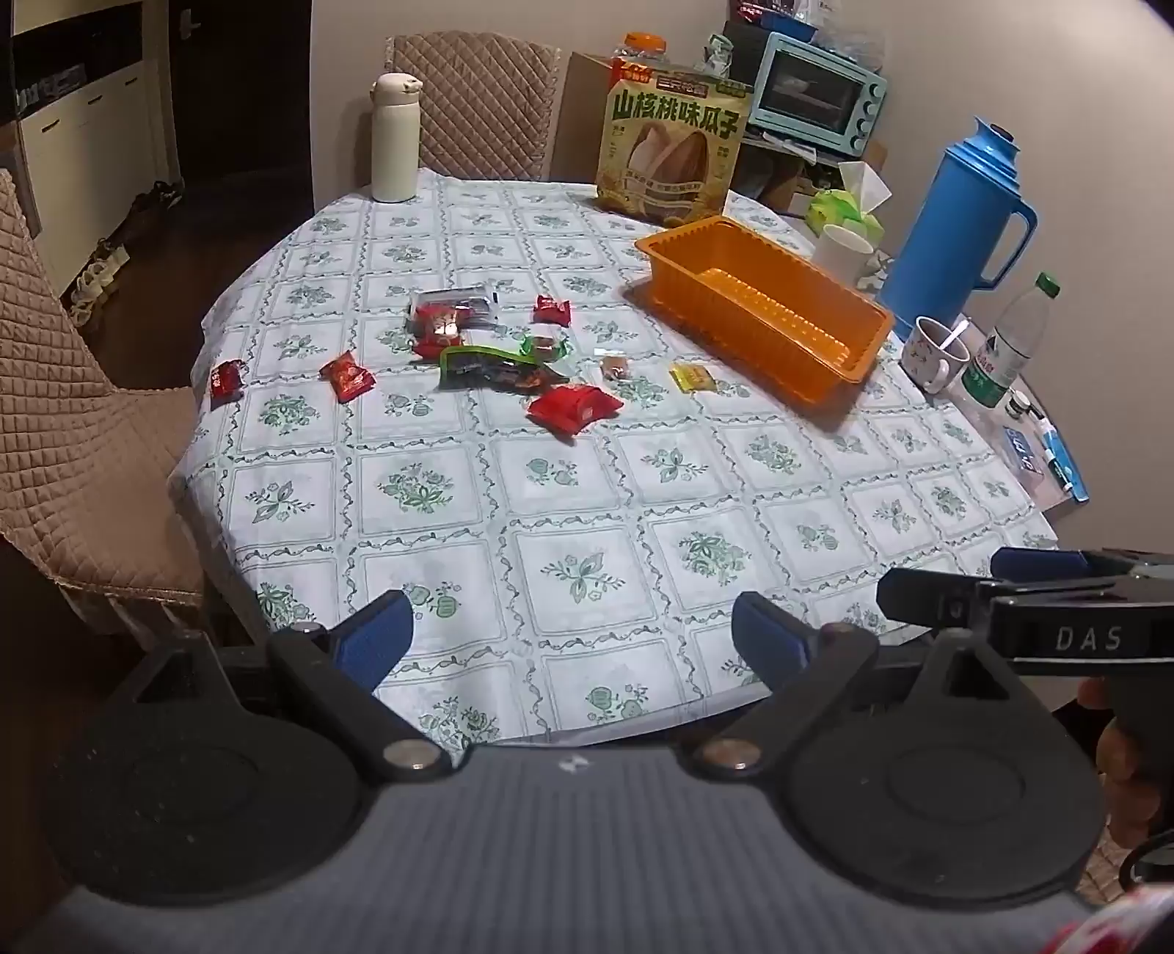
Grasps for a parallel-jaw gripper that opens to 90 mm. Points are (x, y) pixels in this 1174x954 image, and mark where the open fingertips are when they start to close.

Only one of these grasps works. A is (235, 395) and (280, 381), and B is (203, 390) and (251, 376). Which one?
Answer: B

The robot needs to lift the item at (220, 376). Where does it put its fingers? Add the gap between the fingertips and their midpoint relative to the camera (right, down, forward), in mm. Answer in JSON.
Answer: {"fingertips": [[201, 388], [253, 374]], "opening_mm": 52, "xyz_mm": [-306, -73, 412]}

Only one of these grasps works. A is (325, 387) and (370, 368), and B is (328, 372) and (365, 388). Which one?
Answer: A

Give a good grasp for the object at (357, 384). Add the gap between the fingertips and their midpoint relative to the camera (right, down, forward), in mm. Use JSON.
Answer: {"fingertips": [[323, 390], [371, 365]], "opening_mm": 50, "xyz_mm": [-193, -74, 437]}

